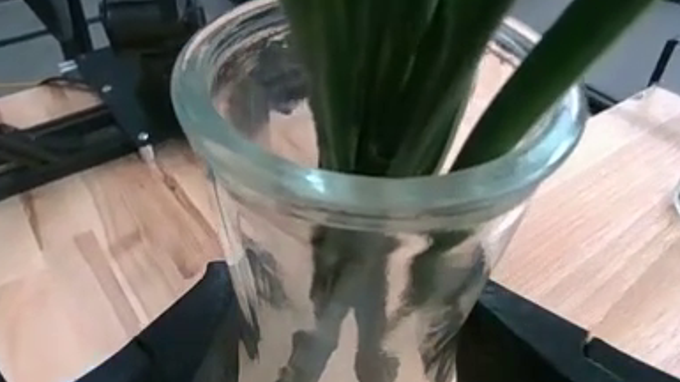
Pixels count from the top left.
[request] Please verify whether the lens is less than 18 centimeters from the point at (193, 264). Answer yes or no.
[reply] No
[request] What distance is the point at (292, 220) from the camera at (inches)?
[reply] The estimated depth of the point at (292, 220) from the camera is 2.6 inches.
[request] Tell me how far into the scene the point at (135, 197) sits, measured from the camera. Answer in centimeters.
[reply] Looking through the camera, the point at (135, 197) is about 51.2 centimeters away.
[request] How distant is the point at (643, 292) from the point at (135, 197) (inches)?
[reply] Straight-line distance, the point at (135, 197) to the point at (643, 292): 16.2 inches.
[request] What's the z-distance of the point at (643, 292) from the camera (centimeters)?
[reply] From the lens, the point at (643, 292) is about 25.7 centimeters away.
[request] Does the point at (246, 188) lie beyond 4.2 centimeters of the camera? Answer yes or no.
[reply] Yes
